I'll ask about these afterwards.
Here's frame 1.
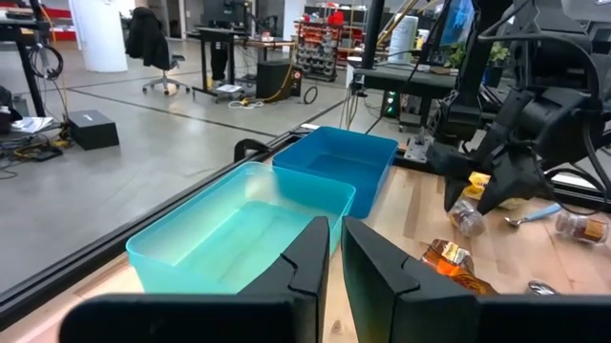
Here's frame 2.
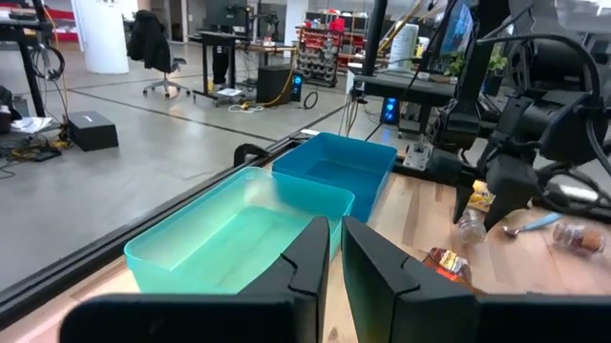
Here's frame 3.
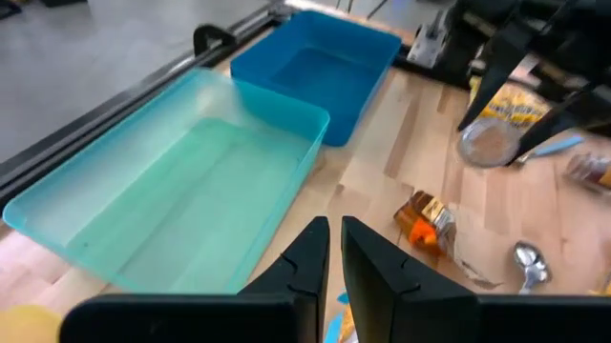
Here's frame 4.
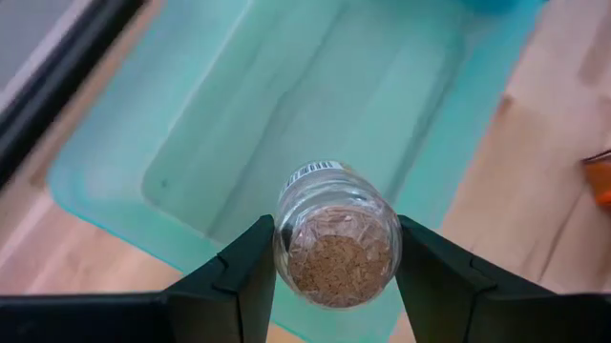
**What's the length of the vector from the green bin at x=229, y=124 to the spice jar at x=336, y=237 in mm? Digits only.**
167

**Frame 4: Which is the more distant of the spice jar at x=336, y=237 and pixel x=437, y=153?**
pixel x=437, y=153

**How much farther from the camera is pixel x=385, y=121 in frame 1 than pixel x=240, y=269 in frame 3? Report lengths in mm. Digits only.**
3796

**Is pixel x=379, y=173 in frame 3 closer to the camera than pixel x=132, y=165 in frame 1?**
yep

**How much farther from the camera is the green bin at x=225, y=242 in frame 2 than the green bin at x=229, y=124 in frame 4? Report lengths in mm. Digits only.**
205

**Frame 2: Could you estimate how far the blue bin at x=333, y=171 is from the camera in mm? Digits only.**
698

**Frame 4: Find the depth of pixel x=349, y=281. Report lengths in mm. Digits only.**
83

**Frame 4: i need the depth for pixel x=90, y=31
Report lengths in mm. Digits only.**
211

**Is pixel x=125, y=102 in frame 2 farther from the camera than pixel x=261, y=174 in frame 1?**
yep

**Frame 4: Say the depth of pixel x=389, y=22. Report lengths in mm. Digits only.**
243

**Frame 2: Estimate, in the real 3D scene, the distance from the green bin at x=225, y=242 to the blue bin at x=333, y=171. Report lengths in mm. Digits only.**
334

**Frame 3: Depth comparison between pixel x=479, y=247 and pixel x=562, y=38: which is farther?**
pixel x=479, y=247

